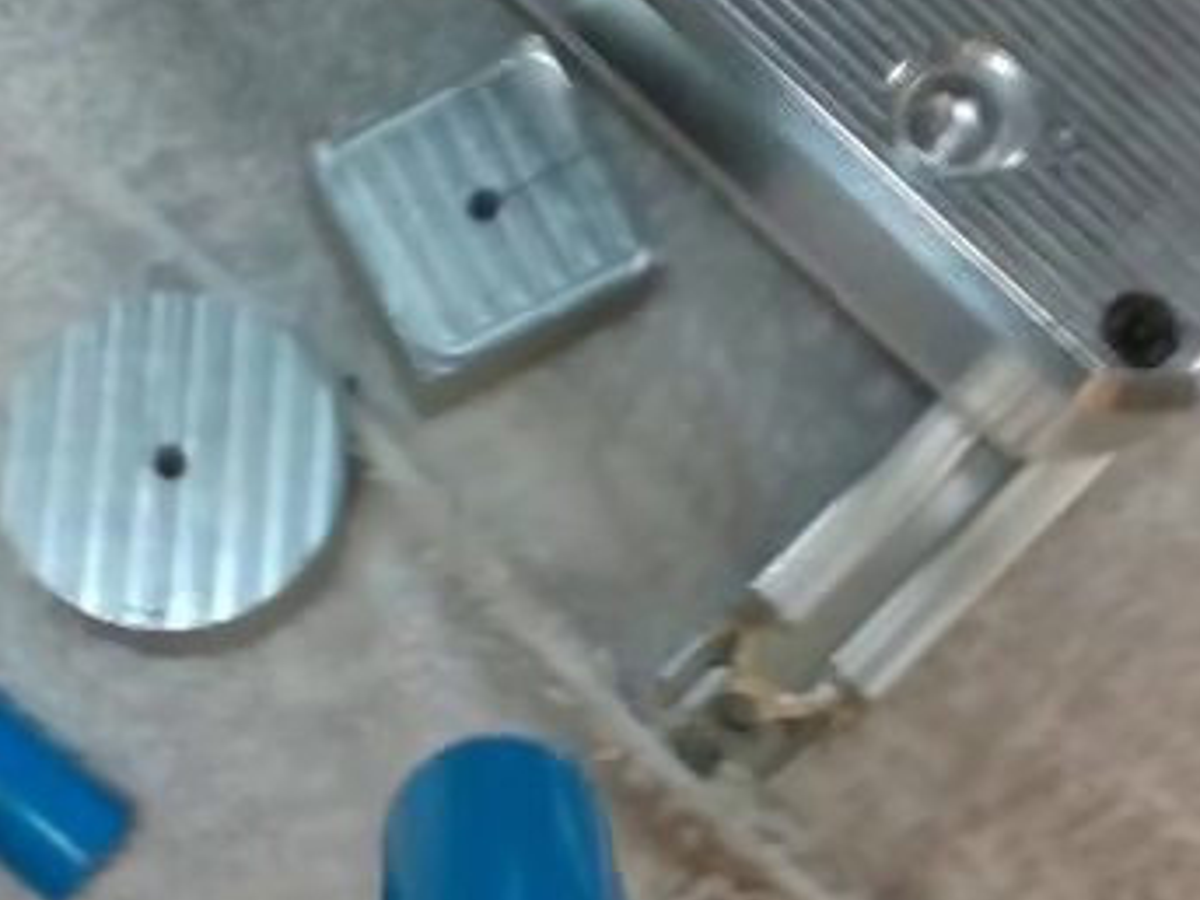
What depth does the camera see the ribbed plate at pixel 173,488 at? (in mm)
302

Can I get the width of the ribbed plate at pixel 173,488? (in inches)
1.9

